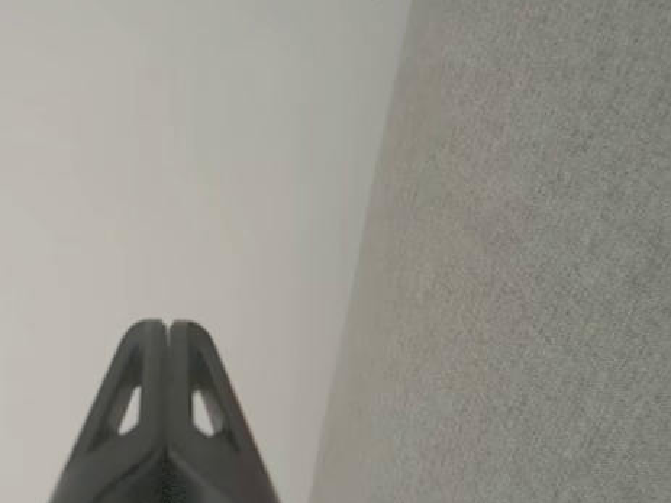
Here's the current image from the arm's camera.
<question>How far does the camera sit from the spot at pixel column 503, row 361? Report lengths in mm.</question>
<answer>Roughly 261mm</answer>
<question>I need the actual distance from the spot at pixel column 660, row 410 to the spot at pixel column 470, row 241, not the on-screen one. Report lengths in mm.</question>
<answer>Roughly 102mm</answer>
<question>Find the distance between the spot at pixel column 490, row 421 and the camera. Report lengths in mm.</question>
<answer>Roughly 269mm</answer>
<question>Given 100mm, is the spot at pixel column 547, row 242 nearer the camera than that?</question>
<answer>No</answer>
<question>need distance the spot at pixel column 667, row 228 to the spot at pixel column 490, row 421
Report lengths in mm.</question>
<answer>Roughly 104mm</answer>
